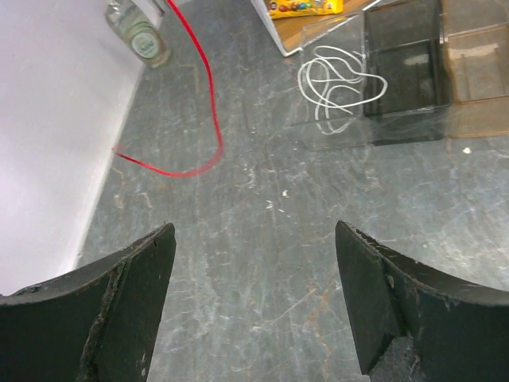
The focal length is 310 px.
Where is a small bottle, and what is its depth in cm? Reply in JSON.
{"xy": [126, 19], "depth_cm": 55.6}
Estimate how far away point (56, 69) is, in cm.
53.3
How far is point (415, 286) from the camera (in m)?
0.08
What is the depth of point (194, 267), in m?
0.41
